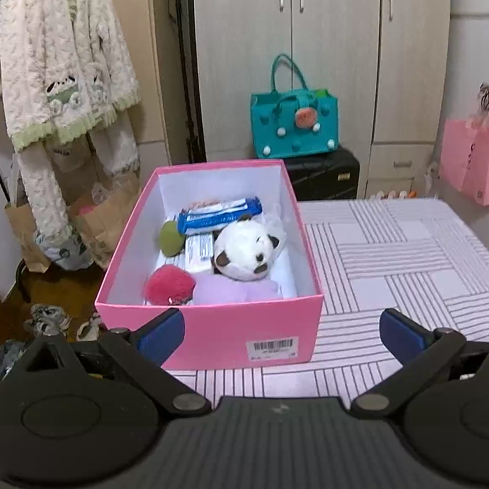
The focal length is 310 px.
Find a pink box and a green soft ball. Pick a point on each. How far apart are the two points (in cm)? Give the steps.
Pink box: pixel (221, 334), depth ~ 27.1 cm
Green soft ball: pixel (172, 241), depth ~ 43.8 cm
Gap across the image ~ 13.2 cm
Depth gap = 43.8 - 27.1 = 16.7 cm
Straight-line distance = sqrt(gap across the image**2 + depth gap**2) = sqrt(13.2**2 + 16.7**2) = 21.3 cm
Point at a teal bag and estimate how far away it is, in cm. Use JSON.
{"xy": [295, 122], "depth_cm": 96.3}
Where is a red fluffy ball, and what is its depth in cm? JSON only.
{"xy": [169, 285], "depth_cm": 36.7}
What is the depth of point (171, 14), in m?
1.037
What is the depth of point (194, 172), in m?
0.473
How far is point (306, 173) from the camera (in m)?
1.054
